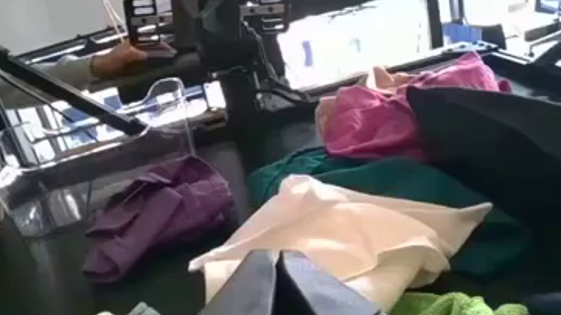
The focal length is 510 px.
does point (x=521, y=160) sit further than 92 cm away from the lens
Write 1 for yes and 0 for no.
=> 0
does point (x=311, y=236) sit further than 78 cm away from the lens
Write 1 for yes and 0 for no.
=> 0
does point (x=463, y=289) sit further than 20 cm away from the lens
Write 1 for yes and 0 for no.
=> 1
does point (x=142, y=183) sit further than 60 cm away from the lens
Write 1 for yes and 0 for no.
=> 0
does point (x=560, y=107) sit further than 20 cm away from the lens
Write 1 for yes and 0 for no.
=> 1
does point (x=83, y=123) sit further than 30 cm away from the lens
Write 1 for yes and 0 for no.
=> 1
